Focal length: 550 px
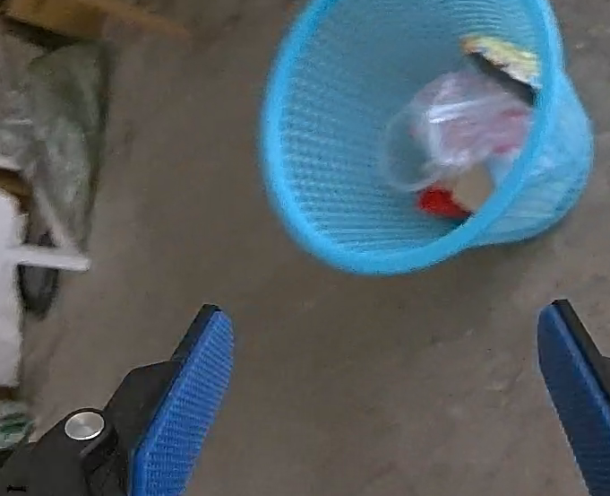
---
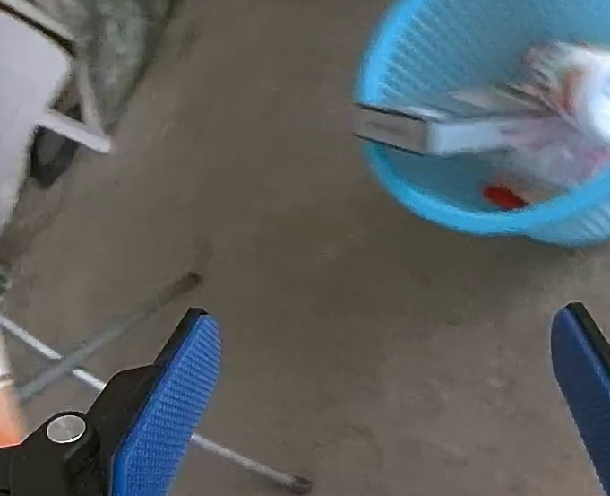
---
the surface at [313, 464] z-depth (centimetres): 64
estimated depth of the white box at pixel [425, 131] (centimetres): 35
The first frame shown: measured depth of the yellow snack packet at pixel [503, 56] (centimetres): 42
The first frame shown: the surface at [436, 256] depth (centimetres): 34
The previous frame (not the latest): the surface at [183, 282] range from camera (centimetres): 90
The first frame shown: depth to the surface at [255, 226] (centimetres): 79
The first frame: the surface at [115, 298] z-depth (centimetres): 107
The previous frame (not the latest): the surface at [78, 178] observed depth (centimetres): 115
